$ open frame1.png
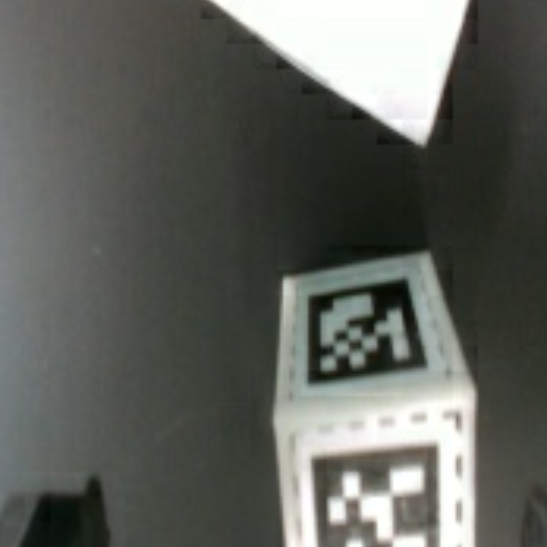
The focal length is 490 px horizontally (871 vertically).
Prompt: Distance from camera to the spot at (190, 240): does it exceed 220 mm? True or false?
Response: false

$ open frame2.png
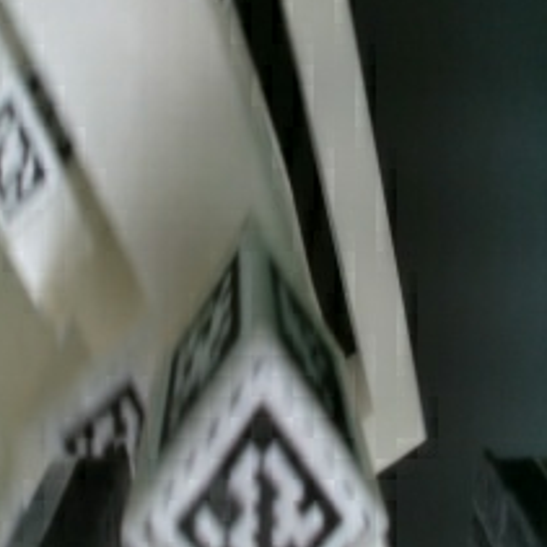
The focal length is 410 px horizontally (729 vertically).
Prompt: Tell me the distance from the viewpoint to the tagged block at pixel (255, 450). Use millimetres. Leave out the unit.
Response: 67

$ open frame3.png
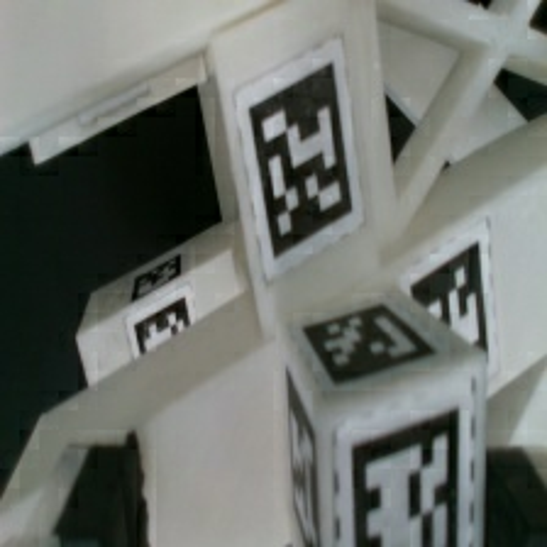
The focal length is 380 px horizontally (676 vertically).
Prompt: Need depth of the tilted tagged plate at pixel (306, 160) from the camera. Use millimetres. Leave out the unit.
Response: 92

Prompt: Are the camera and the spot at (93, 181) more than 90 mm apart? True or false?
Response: true

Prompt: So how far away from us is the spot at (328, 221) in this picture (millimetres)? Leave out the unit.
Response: 95

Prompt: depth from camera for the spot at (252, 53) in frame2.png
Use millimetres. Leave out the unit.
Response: 173

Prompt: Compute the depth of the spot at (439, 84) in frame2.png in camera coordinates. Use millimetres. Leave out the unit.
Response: 183

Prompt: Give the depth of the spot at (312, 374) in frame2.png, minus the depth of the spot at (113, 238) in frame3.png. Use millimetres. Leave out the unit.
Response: -119

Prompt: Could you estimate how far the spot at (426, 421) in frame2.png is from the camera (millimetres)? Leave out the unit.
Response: 227

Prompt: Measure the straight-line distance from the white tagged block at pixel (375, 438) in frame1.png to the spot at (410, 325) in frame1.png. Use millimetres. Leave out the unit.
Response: 16

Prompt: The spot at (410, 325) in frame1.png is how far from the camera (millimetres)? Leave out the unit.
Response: 87

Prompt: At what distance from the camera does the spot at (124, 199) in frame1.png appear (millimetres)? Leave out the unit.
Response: 104

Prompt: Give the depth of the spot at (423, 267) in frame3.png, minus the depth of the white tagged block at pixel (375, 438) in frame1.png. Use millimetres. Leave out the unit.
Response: 22

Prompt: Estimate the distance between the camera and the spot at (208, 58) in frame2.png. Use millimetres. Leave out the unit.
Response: 82

